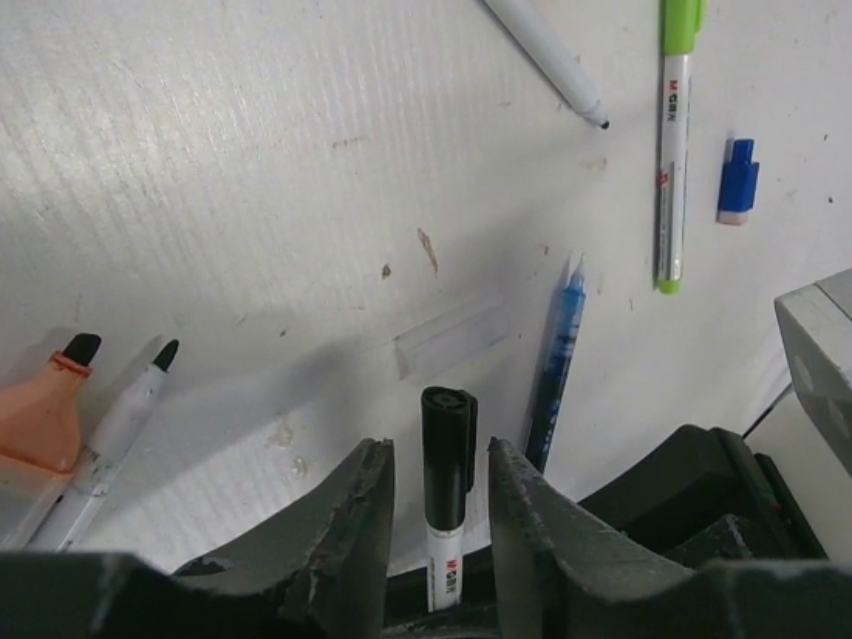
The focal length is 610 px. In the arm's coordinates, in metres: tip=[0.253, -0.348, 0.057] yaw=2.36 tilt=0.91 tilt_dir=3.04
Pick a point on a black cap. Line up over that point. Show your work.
Black cap: at (447, 409)
Where the gripper would land: (440, 451)
Gap right in the image: about -0.003 m
Gap up in the image: about 0.015 m
Image right, in the arm's axes = (cos(yaw), sin(yaw)) = (cos(2.36), sin(2.36)) = (-0.710, 0.704)
Image up, in the arm's axes = (-sin(yaw), cos(yaw)) = (-0.704, -0.710)
Move = gap right * image right + gap up * image up = -0.003 * (-0.710, 0.704) + 0.015 * (-0.704, -0.710) = (-0.008, -0.013) m
New position = tip + move = (0.253, -0.348) + (-0.008, -0.013) = (0.245, -0.361) m
Length of the move = sqrt((-0.008)^2 + (-0.013)^2) = 0.015 m
Lined up to begin with (within 0.02 m)? 0.015 < 0.02, so yes
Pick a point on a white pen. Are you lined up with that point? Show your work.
White pen: at (104, 452)
Where the gripper would land: (440, 451)
Gap right in the image: about -0.065 m
Gap up in the image: about 0.012 m
Image right, in the arm's axes = (cos(yaw), sin(yaw)) = (cos(2.36), sin(2.36)) = (-0.710, 0.704)
Image up, in the arm's axes = (-sin(yaw), cos(yaw)) = (-0.704, -0.710)
Move = gap right * image right + gap up * image up = -0.065 * (-0.710, 0.704) + 0.012 * (-0.704, -0.710) = (0.038, -0.054) m
New position = tip + move = (0.253, -0.348) + (0.038, -0.054) = (0.291, -0.402) m
Length of the move = sqrt(0.038^2 + (-0.054)^2) = 0.066 m
Lined up (within 0.02 m)? 0.066 >= 0.02, so no
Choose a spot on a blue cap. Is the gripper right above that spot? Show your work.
Blue cap: at (739, 174)
Where the gripper would land: (440, 451)
Gap right in the image: about 0.224 m
Gap up in the image: about 0.060 m
Image right, in the arm's axes = (cos(yaw), sin(yaw)) = (cos(2.36), sin(2.36)) = (-0.710, 0.704)
Image up, in the arm's axes = (-sin(yaw), cos(yaw)) = (-0.704, -0.710)
Move = gap right * image right + gap up * image up = 0.224 * (-0.710, 0.704) + 0.060 * (-0.704, -0.710) = (-0.201, 0.115) m
New position = tip + move = (0.253, -0.348) + (-0.201, 0.115) = (0.052, -0.233) m
Length of the move = sqrt((-0.201)^2 + 0.115^2) = 0.232 m
Lined up (within 0.02 m)? 0.232 >= 0.02, so no
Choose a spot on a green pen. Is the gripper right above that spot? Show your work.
Green pen: at (674, 109)
Where the gripper would land: (440, 451)
Gap right in the image: about 0.154 m
Gap up in the image: about 0.085 m
Image right, in the arm's axes = (cos(yaw), sin(yaw)) = (cos(2.36), sin(2.36)) = (-0.710, 0.704)
Image up, in the arm's axes = (-sin(yaw), cos(yaw)) = (-0.704, -0.710)
Move = gap right * image right + gap up * image up = 0.154 * (-0.710, 0.704) + 0.085 * (-0.704, -0.710) = (-0.169, 0.048) m
New position = tip + move = (0.253, -0.348) + (-0.169, 0.048) = (0.084, -0.300) m
Length of the move = sqrt((-0.169)^2 + 0.048^2) = 0.176 m
Lined up (within 0.02 m)? 0.176 >= 0.02, so no
